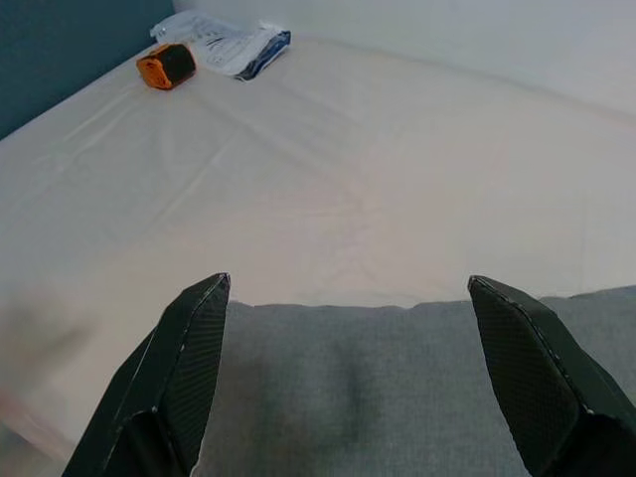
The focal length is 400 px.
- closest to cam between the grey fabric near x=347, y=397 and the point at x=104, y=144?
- The grey fabric near x=347, y=397 is in front.
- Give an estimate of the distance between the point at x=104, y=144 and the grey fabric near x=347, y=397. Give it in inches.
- roughly 25.2 in
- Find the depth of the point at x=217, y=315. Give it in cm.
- Estimated at 10.1 cm.
